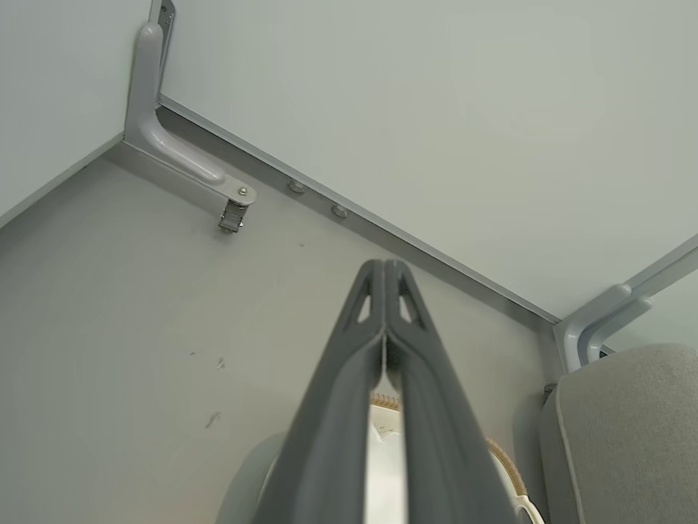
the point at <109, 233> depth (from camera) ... 594 mm
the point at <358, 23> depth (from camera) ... 581 mm
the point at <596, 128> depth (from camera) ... 604 mm
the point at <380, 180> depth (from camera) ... 733 mm
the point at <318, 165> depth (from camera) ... 737 mm
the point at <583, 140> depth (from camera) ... 619 mm
